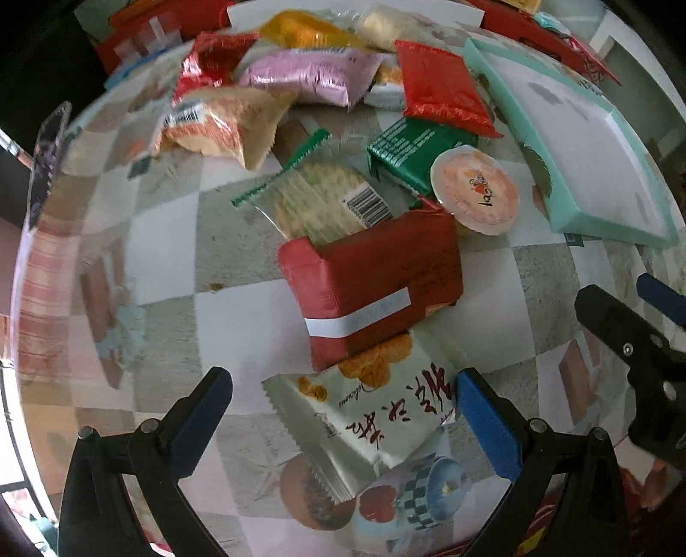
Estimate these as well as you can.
In this image, the depth of point (475, 304) is roughly 13 cm.
Point (532, 226) has a depth from the camera of 14 cm.
Point (482, 362) sits 12 cm from the camera.
From the camera, point (341, 134) is more distant than point (297, 405) by 5 cm.
The range from the camera to point (220, 489) is 11 cm.
The camera sees point (341, 508) at a depth of 11 cm.
